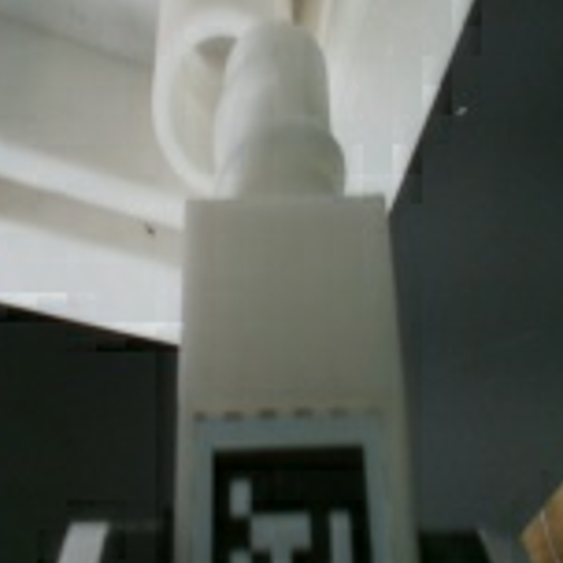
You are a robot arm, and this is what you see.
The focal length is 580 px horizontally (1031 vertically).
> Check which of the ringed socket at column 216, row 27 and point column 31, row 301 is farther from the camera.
Point column 31, row 301 is farther.
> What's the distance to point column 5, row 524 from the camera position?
It's about 0.251 metres away.
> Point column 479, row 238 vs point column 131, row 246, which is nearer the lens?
Looks like point column 131, row 246.
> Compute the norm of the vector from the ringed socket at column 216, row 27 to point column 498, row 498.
That's roughly 0.213 metres.
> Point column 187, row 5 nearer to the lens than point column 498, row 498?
yes
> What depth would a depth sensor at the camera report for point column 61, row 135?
The depth is 0.130 metres.
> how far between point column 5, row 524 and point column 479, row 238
Estimated: 0.204 metres.
